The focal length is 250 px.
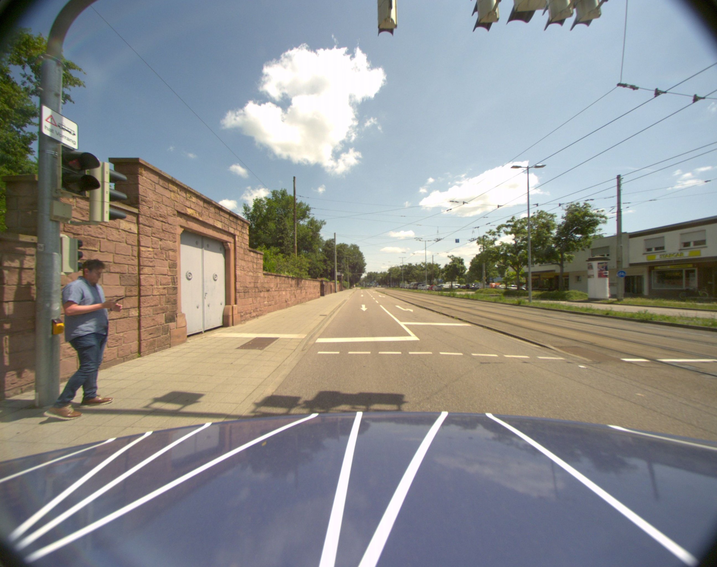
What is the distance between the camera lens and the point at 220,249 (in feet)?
27.5

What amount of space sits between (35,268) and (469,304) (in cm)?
2197

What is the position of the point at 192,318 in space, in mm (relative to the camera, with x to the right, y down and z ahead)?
(-4650, 904, 7014)

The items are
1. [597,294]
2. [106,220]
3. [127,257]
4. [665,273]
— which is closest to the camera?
[106,220]

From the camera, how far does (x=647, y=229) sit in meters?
25.3

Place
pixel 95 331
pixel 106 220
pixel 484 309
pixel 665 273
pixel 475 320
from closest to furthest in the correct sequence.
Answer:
pixel 95 331
pixel 106 220
pixel 475 320
pixel 484 309
pixel 665 273

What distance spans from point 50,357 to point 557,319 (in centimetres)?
1570

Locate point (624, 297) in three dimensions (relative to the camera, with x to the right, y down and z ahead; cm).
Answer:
(2671, 115, 2545)

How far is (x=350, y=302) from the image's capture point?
23.6 meters

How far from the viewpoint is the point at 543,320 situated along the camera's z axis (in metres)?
11.6

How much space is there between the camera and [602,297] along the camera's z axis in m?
23.3

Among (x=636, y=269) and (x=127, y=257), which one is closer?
(x=127, y=257)

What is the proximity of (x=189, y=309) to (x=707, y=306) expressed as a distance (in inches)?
1152

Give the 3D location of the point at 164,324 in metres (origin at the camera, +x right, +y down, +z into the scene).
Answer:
(-4.39, 0.85, 5.66)

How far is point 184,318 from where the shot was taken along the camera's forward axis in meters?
6.69

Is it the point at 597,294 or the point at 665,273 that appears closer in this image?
the point at 597,294

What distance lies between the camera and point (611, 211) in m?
22.3

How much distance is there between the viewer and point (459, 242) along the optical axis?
21.6 m

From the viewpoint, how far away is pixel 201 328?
735cm

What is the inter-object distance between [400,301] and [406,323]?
15221 mm

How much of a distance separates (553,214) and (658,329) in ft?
79.2

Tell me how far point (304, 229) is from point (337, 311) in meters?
36.7

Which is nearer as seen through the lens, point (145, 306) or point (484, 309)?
point (145, 306)
